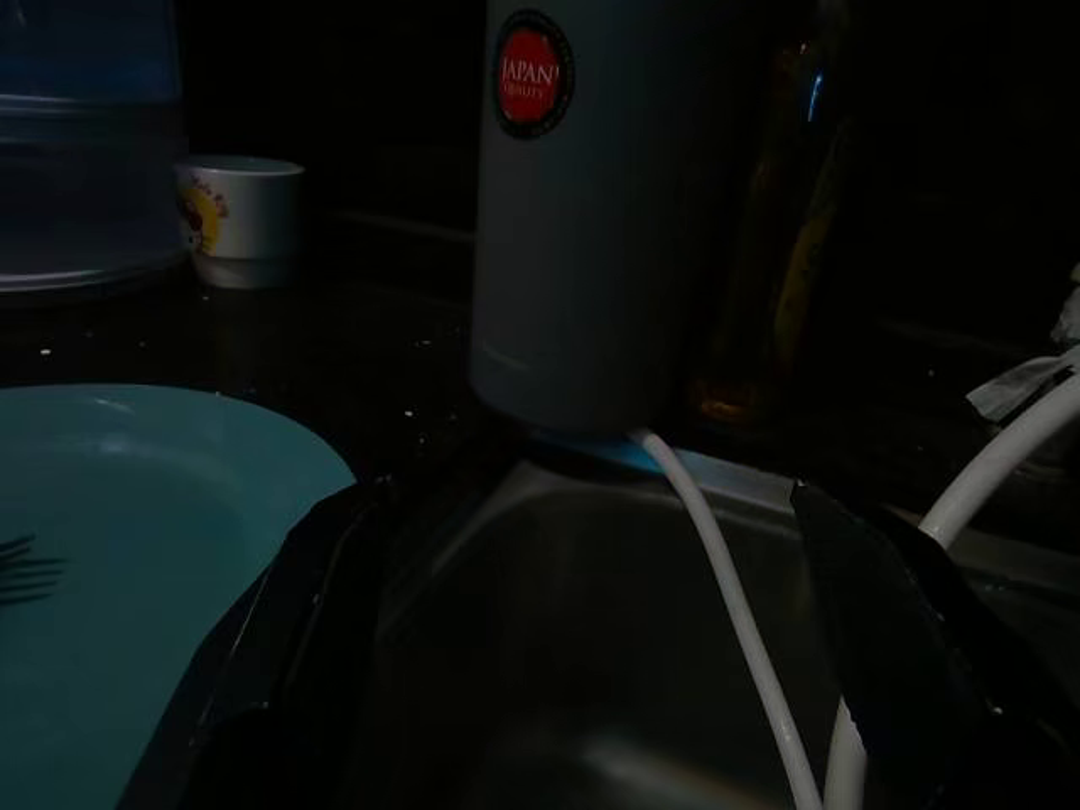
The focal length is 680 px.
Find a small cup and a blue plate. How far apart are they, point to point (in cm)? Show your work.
Small cup: pixel (238, 203), depth ≈ 44.8 cm
Blue plate: pixel (166, 493), depth ≈ 24.7 cm
Difference across the image ≈ 17.3 cm
Depth difference = 44.8 - 24.7 = 20.1 cm
Distance = sqrt(difference across the image^2 + depth difference^2) = sqrt(17.3^2 + 20.1^2) = 26.5 cm
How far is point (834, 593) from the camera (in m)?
0.09
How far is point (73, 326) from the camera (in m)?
0.39
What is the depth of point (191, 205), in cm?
45.0
